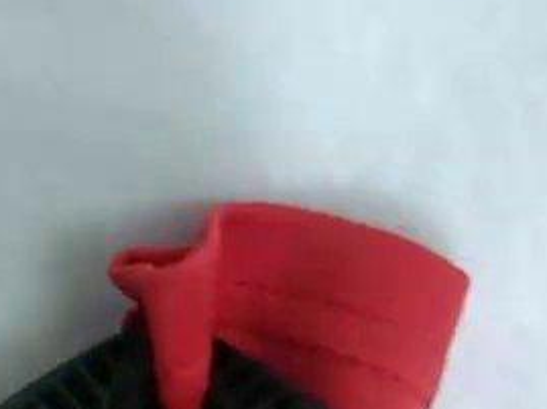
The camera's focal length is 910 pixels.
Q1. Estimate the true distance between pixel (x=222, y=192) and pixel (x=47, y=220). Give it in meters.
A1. 0.025 meters

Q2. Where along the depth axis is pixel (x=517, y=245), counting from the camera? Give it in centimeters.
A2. 12.7 centimeters

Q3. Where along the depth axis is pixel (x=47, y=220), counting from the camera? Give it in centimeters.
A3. 12.5 centimeters

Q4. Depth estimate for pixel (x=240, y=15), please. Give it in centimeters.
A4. 11.7 centimeters

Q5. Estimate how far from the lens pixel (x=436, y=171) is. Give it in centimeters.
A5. 12.4 centimeters

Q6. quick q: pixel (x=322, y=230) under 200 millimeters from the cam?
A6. yep

